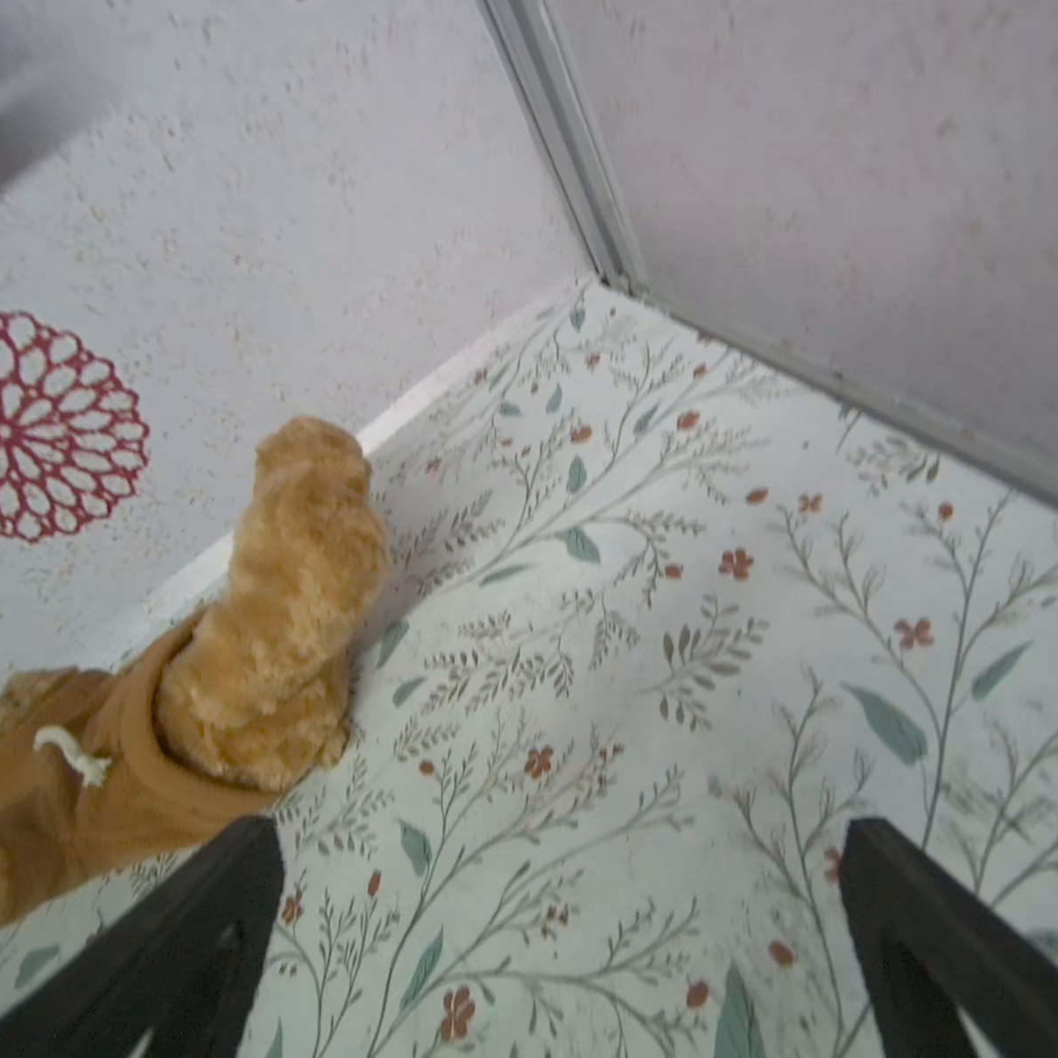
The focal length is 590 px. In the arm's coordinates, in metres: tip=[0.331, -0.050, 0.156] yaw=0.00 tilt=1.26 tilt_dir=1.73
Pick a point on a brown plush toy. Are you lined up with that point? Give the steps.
Brown plush toy: at (112, 769)
Going straight down, the gripper lands at: (772, 988)
Offset right in the image ≈ -0.255 m
Offset up in the image ≈ 0.077 m
Image right, in the arm's axes = (cos(yaw), sin(yaw)) = (cos(0.00), sin(0.00)) = (1.000, 0.000)
Image up, in the arm's axes = (-sin(yaw), cos(yaw)) = (0.000, 1.000)
Move = offset right × image right + offset up × image up = -0.255 × (1.000, 0.000) + 0.077 × (0.000, 1.000) = (-0.255, 0.077) m
Target = tip + move = (0.331, -0.050) + (-0.255, 0.077) = (0.076, 0.027) m
Distance to move = √((-0.255)² + 0.077²) = 0.266 m
Lined up (within 0.02 m)? 0.266 ≥ 0.02, so no
